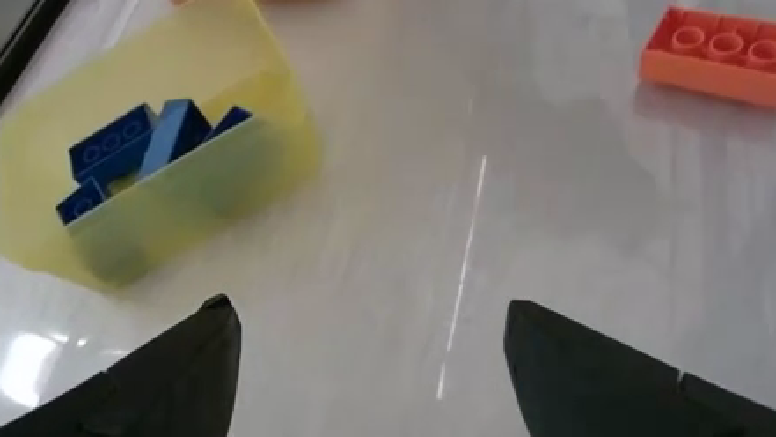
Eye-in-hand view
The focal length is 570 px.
In this photo, the way the yellow tray located at [196, 192] must go, left or right, to reach the red-orange block located at [727, 46] is right.
the on-screen vertical direction for getting the red-orange block located at [727, 46] to the yellow tray located at [196, 192] is down
